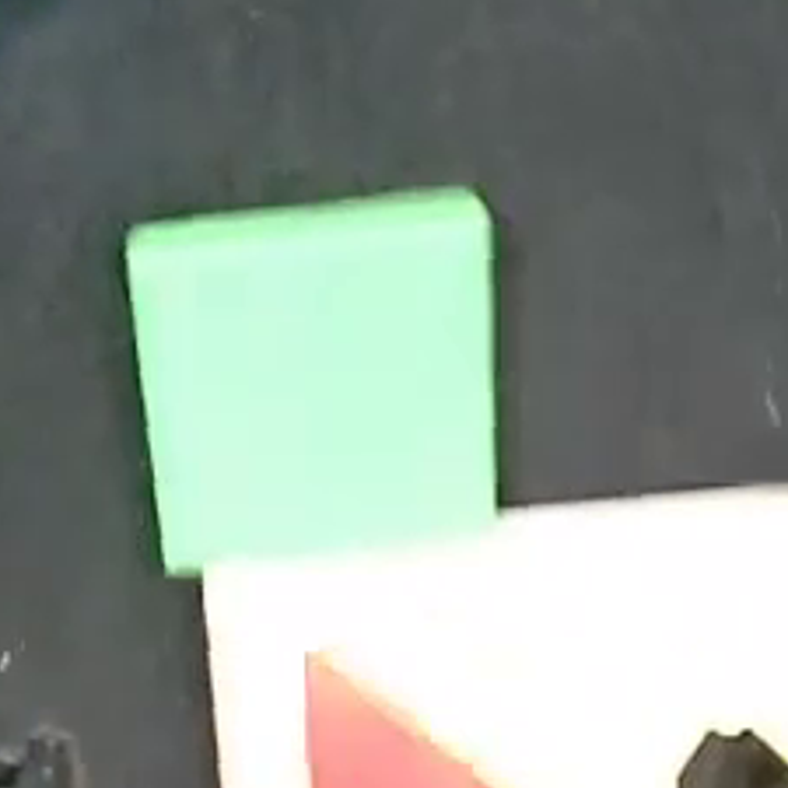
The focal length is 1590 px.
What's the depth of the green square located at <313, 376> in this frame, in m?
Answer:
0.168 meters
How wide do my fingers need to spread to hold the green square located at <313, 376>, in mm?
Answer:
38 millimeters
